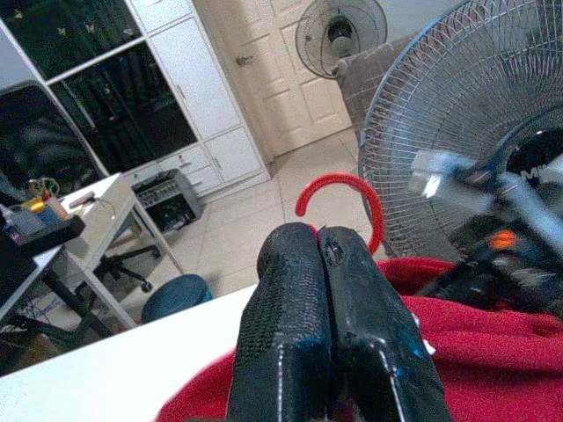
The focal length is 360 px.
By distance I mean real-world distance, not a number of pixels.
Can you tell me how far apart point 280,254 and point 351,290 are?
1.7cm

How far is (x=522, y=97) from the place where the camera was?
463 millimetres

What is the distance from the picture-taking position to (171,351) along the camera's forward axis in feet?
1.682

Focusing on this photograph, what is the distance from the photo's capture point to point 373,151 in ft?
1.809

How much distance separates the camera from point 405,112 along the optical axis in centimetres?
51.9

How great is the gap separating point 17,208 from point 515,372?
4.199ft

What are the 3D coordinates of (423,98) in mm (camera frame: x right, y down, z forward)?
(199, -163, 502)

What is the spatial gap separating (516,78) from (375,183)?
22.8 cm

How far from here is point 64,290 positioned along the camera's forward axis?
1029mm

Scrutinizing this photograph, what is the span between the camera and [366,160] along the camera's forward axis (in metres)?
0.561

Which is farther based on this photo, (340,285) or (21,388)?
(21,388)

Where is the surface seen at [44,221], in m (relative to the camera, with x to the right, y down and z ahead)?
(-0.717, 0.025, 1.069)

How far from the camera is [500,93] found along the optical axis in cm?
47.1

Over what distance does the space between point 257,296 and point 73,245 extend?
1179 mm

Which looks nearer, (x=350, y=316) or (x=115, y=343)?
(x=350, y=316)

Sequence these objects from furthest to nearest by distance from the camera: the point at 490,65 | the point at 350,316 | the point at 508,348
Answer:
the point at 490,65, the point at 508,348, the point at 350,316

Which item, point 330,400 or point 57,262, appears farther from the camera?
point 57,262

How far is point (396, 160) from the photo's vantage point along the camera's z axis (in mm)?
539

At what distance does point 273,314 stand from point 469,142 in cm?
52.3

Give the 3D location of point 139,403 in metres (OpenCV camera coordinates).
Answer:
(-0.182, 0.243, 0.453)

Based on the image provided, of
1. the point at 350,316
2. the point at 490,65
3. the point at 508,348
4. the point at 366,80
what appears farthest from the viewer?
the point at 366,80

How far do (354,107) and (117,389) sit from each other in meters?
0.763

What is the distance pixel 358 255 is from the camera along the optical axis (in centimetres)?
7.6
